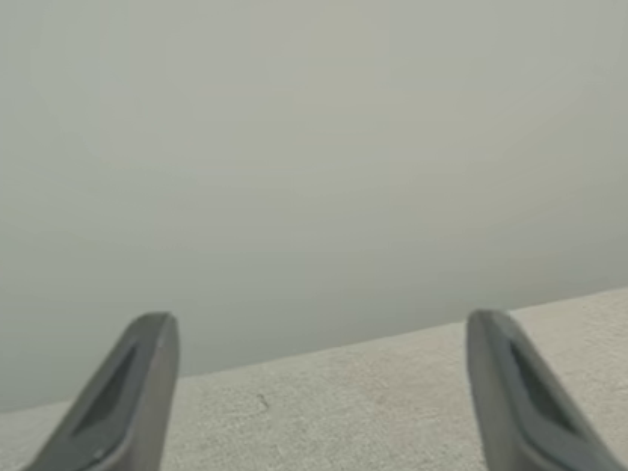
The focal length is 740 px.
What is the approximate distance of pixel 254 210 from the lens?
1.966ft

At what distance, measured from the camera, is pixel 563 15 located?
0.628 metres

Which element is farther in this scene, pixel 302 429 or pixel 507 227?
pixel 507 227

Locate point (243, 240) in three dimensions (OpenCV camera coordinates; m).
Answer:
(-0.058, 0.004, 0.606)

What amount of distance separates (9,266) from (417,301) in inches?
14.55

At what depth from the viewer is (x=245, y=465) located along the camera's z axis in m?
0.329

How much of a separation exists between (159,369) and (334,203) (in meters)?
0.534

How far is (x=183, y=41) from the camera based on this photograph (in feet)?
1.704

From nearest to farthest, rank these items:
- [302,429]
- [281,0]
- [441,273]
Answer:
[302,429]
[281,0]
[441,273]

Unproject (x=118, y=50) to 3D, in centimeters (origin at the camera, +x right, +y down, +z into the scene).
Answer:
(-13.3, -12.6, 50.6)

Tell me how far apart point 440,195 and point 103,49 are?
315mm

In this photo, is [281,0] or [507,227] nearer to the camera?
[281,0]

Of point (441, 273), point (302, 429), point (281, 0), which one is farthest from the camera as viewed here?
point (441, 273)

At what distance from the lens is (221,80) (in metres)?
0.542

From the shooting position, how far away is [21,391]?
23.15 inches

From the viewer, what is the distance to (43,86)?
0.498 m

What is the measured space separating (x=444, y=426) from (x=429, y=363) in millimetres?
73

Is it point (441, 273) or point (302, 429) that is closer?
point (302, 429)

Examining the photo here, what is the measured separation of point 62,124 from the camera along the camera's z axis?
0.513 metres

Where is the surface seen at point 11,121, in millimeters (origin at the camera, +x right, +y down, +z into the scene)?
(-206, -78, 499)

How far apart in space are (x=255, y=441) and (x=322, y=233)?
11.96 inches

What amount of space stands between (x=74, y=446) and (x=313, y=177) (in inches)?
21.03

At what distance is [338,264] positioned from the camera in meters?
0.654
